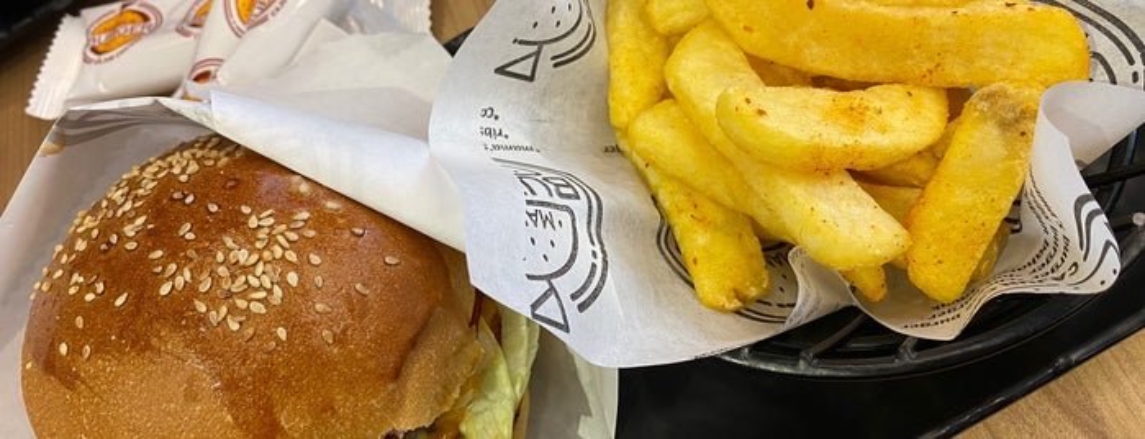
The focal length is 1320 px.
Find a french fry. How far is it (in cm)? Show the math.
Pixel: (780, 189)
Edges: (675, 48), (875, 264)
Apparent size = √((875 − 675)² + (264 − 48)²) = 294 px
Physical size ≈ 7.0 cm
Distance = focal length × physical size ÷ apparent size = 1320 × 7.0 ÷ 294 = 31.4 cm
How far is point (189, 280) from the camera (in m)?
0.36
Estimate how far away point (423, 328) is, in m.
0.37
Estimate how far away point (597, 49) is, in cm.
39.3
